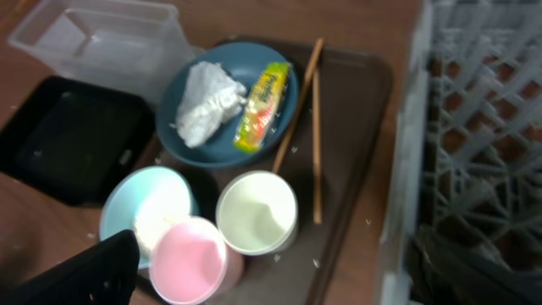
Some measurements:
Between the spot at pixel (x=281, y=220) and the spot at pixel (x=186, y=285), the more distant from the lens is the spot at pixel (x=281, y=220).
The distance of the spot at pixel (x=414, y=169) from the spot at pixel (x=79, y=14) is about 0.646 metres.
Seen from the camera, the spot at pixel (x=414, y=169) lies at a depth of 0.225 metres.
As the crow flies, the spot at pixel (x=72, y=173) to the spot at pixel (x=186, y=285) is 0.321 metres.
